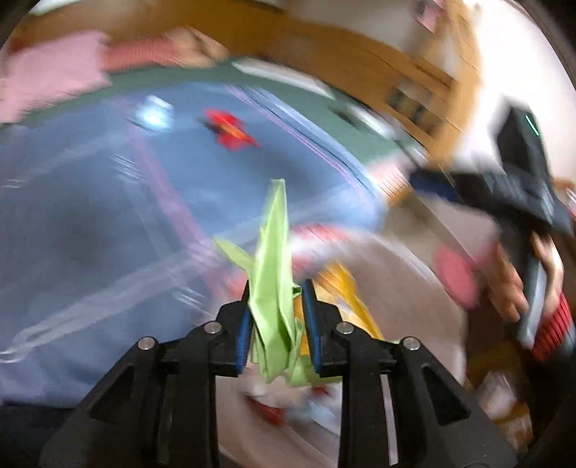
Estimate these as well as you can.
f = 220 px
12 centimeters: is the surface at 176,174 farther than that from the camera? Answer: yes
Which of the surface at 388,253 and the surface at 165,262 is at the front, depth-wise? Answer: the surface at 165,262
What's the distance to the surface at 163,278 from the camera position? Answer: 19.8 centimeters
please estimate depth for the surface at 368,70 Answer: 98.7 centimeters
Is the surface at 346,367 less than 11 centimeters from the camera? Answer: yes
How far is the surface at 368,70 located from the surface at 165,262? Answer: 142.8 centimeters
